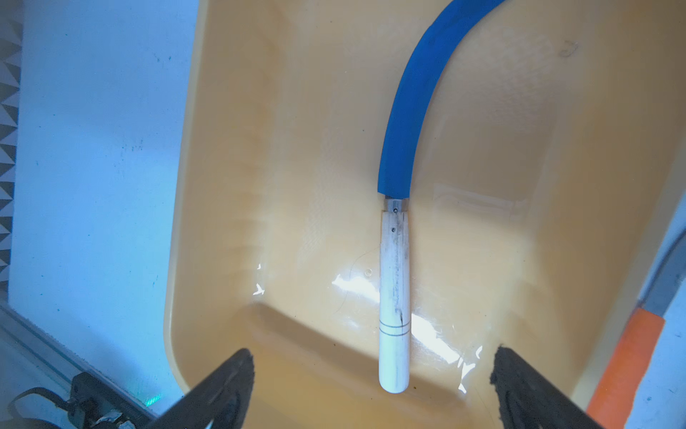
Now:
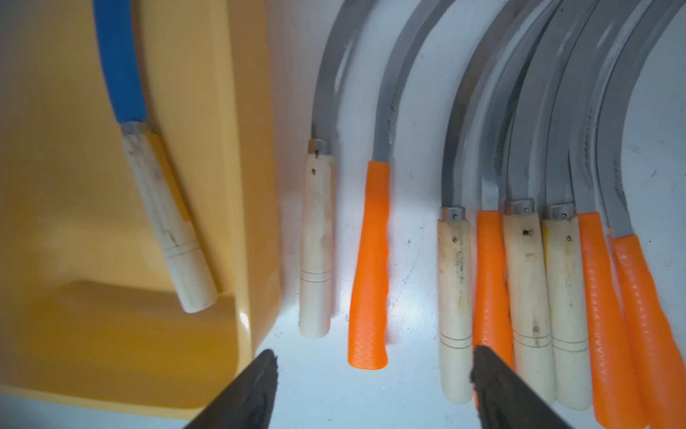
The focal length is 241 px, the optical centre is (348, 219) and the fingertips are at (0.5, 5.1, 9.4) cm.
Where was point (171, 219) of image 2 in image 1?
[404, 300]
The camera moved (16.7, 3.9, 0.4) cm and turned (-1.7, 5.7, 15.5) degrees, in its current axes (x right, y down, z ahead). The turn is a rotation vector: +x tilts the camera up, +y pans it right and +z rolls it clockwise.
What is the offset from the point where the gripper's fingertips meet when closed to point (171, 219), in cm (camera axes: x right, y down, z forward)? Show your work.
Match in image 1: (404, 300)
Lens distortion: small
With the camera's turn undone = (404, 300) rotated by (1.7, -5.7, -15.5) degrees = (397, 276)
Disparity in x = 397 − 171 = 226 px
Pixels from centre = 397 − 348 = 49 px
Depth = (focal length × move right − pixels from centre × move ahead) / disparity = (241 × 16.7 − 49 × 0.4) / 226 = (4024.7 − 19.6) / 226 = 4005.1 / 226 = 17.7 cm
Right of the camera = (x − centre x) × depth / focal length = (171 − 348) × 17.7 / 241 = -13.0 cm
Down from the camera = (y − centre y) × depth / focal length = (219 − 219) × 17.7 / 241 = 0.0 cm
Offset = (right, down, depth) − fingertips = (-13.0, 0.0, 17.7) − (0.5, 5.1, 9.4) = (-13.5, -5.1, 8.3) cm
Would closing now pinch that exact spot? no
